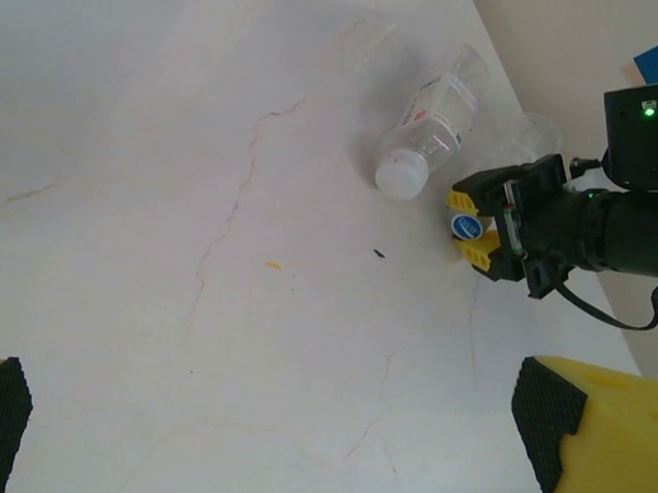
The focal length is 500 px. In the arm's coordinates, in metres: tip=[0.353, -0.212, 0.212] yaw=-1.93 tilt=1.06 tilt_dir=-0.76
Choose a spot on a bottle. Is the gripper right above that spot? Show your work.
Bottle: at (434, 126)
Where the gripper would land: (40, 430)
Gap right in the picture ≈ 0.249 m
Gap up in the picture ≈ 0.229 m
Picture right, in the arm's axes = (cos(yaw), sin(yaw)) = (cos(-1.93), sin(-1.93)) = (-0.352, -0.936)
Picture up, in the arm's axes = (-sin(yaw), cos(yaw)) = (0.936, -0.352)
Move = gap right × picture right + gap up × picture up = 0.249 × (-0.352, -0.936) + 0.229 × (0.936, -0.352) = (0.127, -0.314) m
Target = tip + move = (0.353, -0.212) + (0.127, -0.314) = (0.480, -0.526) m
Length of the move = √(0.127² + (-0.314)²) = 0.339 m
Lined up (within 0.02 m)? 0.339 ≥ 0.02, so no
